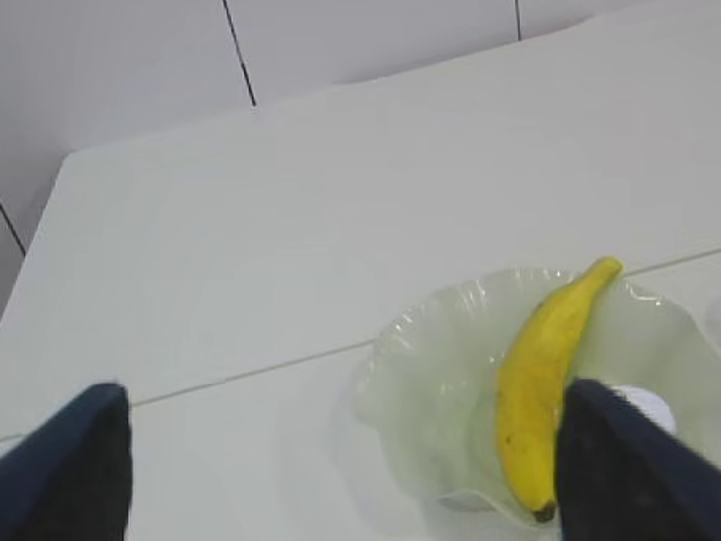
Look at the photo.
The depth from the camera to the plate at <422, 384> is 53.8 centimetres.
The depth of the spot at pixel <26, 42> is 98.1 centimetres.
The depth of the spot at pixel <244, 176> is 90.8 centimetres.
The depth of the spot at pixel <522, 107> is 91.7 centimetres.
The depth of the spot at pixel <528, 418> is 45.6 centimetres.
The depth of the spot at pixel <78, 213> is 91.2 centimetres.
